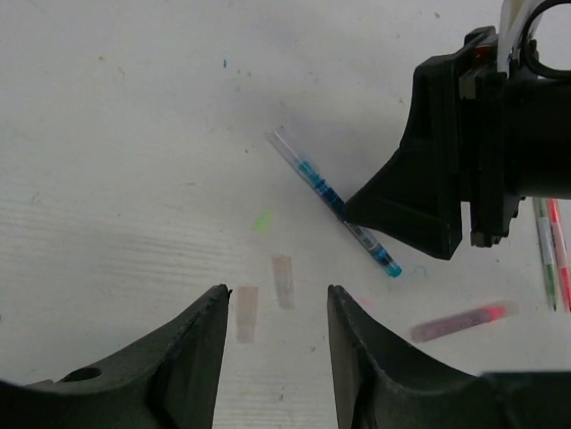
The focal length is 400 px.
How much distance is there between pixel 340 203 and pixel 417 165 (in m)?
0.087

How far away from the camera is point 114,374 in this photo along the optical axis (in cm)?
7.3

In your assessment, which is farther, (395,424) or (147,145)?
(147,145)

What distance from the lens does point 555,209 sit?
407mm

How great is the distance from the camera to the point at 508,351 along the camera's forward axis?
33.5cm

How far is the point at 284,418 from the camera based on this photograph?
0.784ft

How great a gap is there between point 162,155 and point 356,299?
0.162 meters

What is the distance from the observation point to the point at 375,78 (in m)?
0.339

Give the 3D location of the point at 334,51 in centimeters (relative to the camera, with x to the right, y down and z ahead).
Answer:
(4.0, -13.3, 32.6)

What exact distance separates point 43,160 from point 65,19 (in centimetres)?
8.8

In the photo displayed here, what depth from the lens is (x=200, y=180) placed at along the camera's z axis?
0.251 meters

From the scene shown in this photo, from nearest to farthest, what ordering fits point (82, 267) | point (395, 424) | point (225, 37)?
point (395, 424) < point (82, 267) < point (225, 37)

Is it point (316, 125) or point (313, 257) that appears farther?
point (316, 125)

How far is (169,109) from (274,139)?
0.072m

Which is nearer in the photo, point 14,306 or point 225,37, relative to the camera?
point 14,306

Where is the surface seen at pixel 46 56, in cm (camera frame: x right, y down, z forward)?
(-13.4, -8.9, 23.0)

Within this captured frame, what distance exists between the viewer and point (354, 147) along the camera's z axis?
0.312 meters

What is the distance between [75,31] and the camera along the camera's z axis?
0.787ft

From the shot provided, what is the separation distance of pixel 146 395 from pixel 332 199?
0.759 ft

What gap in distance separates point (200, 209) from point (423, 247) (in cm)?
13.5

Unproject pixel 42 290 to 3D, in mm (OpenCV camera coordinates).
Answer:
(-123, 39, 202)

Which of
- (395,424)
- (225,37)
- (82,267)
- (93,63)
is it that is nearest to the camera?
(395,424)

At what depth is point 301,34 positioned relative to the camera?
0.314 meters
